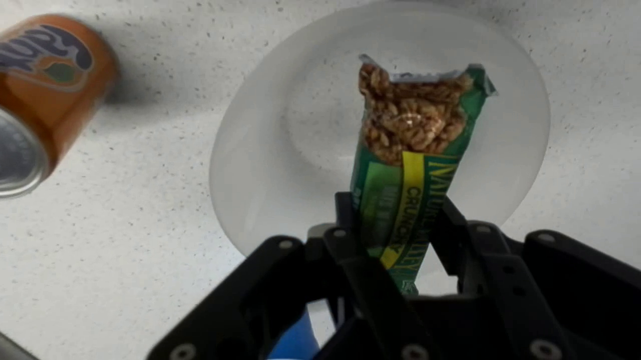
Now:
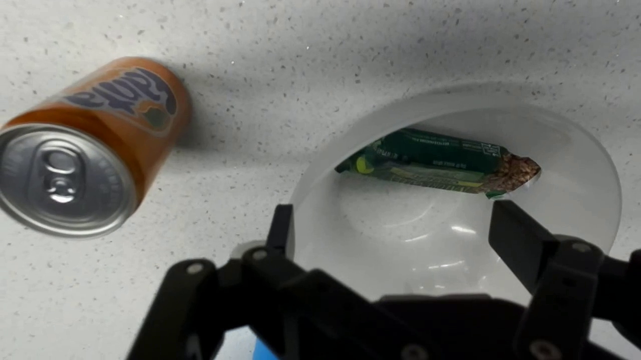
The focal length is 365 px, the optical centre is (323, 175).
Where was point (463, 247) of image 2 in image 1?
hidden
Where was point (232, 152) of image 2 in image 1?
[171, 102]
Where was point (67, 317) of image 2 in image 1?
[62, 279]
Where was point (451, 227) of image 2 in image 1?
hidden
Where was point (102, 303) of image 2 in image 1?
[90, 263]
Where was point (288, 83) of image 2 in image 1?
[209, 21]
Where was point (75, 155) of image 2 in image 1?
out of view
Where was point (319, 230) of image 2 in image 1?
[273, 169]
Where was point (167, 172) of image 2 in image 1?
[113, 131]
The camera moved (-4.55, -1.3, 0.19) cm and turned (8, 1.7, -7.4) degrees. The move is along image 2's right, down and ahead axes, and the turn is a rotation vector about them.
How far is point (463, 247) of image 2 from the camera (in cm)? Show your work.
Same point in image 1: hidden, so can't triangulate
Depth by eye ~ 30.9 cm
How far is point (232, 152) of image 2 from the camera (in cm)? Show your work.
Same point in image 1: (171, 102)
Lens distortion: small
Corrected for the turn = (171, 102) rotated by (-8, -1.7, 7.4) degrees = (169, 134)
Disparity in x = 169 - 232 = -63 px
Pixels from centre = 169 - 323 = -154 px
Depth = (focal length * move right - pixels from centre * move ahead) / disparity = (365 * (-4.55) - (-154) * 0.19) / (-63) = (-1660.75 - (-29.26)) / (-63) = -1631.49 / (-63) = 25.9 cm
